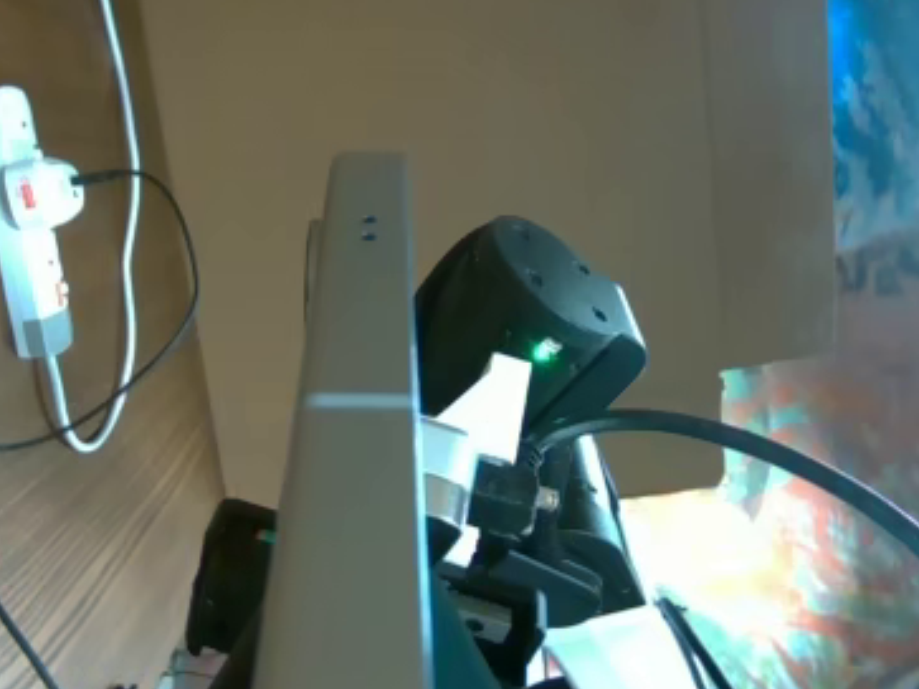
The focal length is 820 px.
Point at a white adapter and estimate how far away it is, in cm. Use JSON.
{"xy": [31, 196], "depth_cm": 58.8}
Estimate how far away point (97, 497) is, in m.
0.733
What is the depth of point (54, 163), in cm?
60.8
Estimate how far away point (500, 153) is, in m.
0.962
